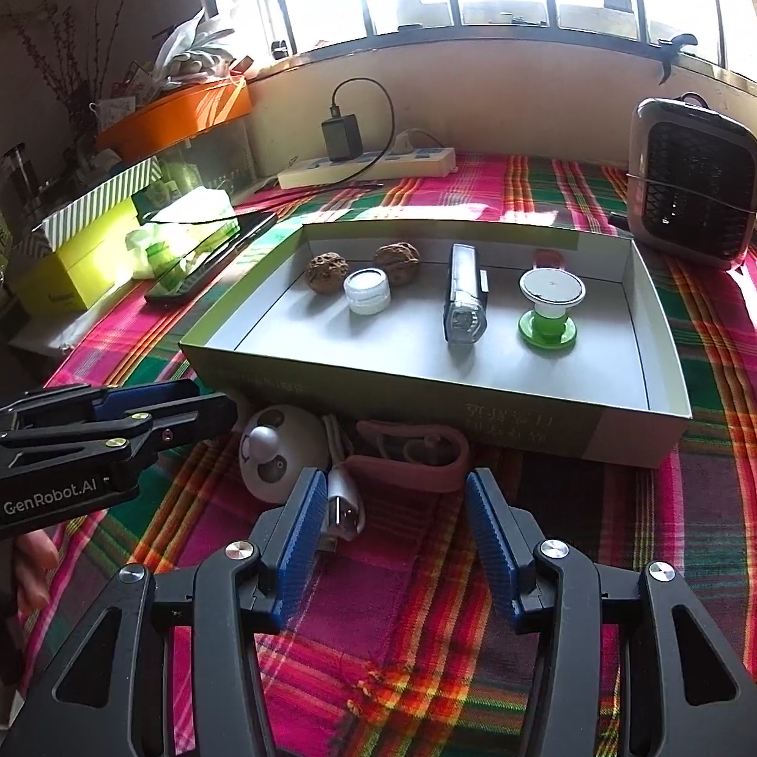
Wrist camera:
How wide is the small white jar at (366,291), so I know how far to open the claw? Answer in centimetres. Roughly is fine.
Around 3 centimetres.

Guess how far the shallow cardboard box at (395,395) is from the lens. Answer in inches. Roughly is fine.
Around 6 inches.

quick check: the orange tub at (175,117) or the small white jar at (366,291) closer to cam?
The small white jar.

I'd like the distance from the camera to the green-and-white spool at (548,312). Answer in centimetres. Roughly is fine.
Around 17 centimetres.

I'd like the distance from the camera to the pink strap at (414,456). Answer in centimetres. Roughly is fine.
Around 15 centimetres.

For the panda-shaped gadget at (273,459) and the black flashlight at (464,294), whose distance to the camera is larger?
The black flashlight.

